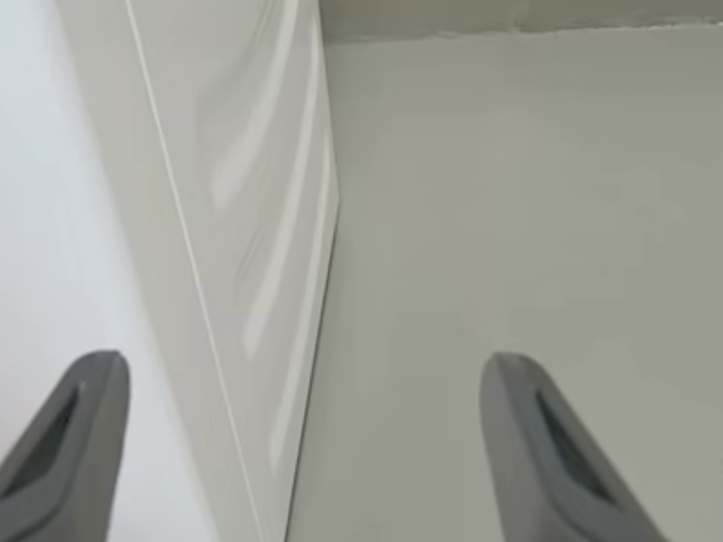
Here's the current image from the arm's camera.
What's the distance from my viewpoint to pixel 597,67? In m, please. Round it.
1.01 m
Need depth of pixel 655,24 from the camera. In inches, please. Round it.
42 in
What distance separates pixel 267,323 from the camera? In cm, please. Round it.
50 cm
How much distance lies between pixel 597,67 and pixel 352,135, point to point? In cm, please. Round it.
29 cm
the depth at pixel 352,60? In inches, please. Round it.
42 in
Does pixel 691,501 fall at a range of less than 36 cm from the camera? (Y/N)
N
